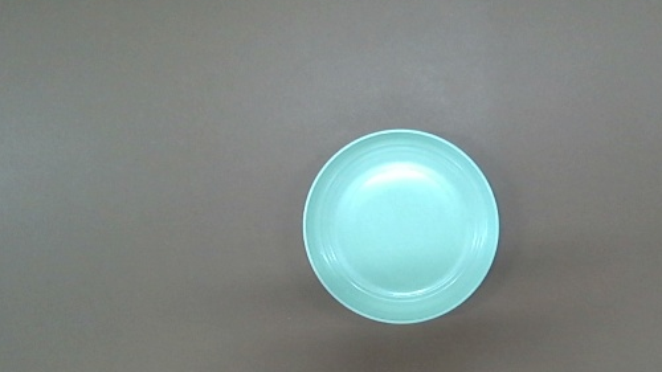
**Question:** how wide the green plate is?
1: 53.9 cm
2: 32.7 cm
3: 19.9 cm
4: 12.1 cm
**Answer:** 3

